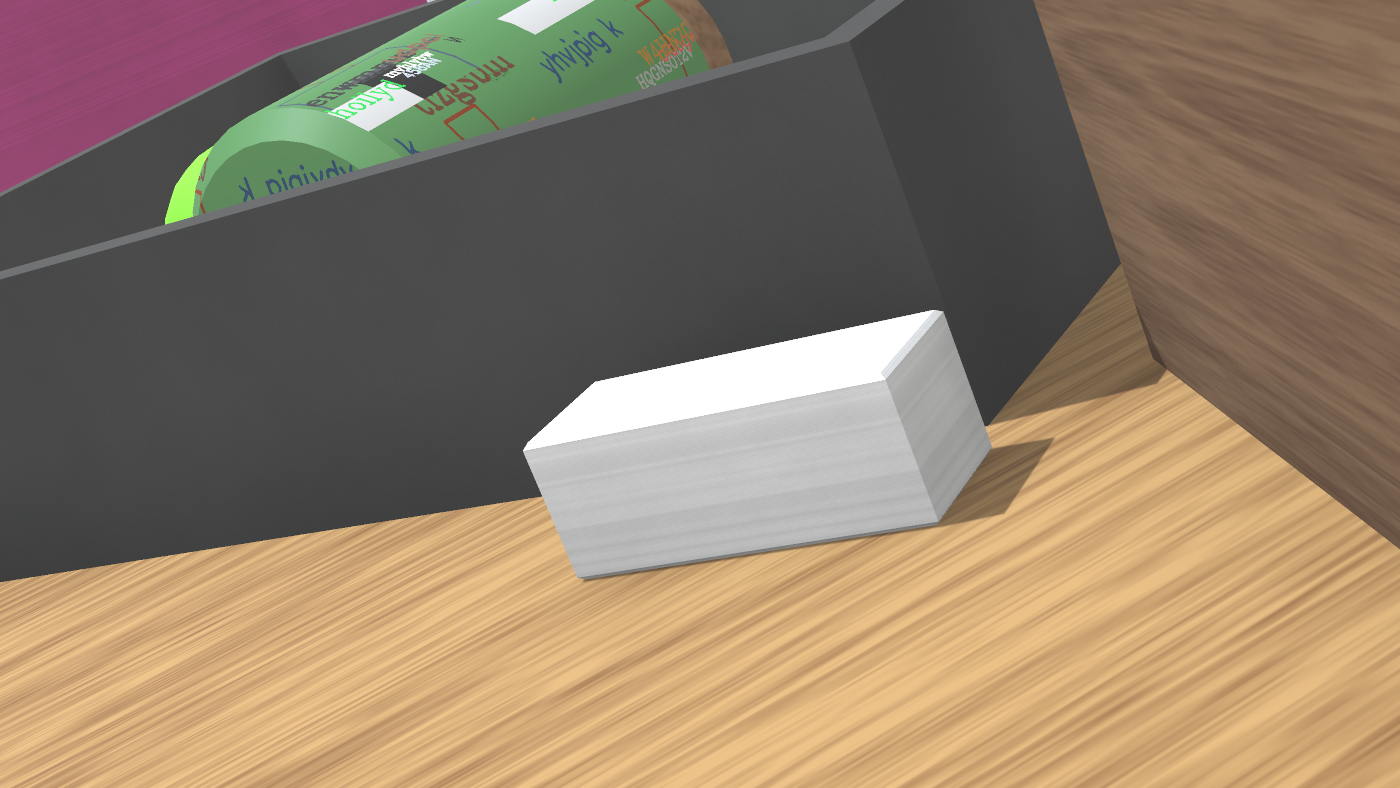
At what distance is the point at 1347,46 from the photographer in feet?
0.800

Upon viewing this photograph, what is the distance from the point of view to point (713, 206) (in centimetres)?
40.9

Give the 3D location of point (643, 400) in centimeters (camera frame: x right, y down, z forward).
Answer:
(-1.0, 0.1, 39.5)

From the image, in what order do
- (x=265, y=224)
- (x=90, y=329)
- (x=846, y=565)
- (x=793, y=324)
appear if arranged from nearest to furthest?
(x=846, y=565)
(x=793, y=324)
(x=265, y=224)
(x=90, y=329)

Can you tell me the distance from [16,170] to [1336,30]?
195.0 cm

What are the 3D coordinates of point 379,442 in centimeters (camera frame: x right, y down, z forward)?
(-6.9, 1.0, 47.7)

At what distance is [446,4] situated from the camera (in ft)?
2.560

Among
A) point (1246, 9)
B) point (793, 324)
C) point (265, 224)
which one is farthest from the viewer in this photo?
point (265, 224)

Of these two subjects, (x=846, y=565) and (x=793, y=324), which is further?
(x=793, y=324)

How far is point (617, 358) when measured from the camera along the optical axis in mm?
436

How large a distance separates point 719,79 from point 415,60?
0.169 metres

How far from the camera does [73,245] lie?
73.2 centimetres

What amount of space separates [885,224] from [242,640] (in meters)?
0.158

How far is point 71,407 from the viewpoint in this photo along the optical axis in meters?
0.520

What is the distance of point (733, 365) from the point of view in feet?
1.295

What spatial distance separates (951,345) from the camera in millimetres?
382

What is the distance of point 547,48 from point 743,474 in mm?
220

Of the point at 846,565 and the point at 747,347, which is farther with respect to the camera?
the point at 747,347

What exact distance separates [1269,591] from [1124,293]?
0.149 meters

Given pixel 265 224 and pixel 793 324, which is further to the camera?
pixel 265 224

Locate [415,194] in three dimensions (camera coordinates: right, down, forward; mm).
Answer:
(-57, -40, 442)

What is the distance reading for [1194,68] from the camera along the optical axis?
11.99 inches
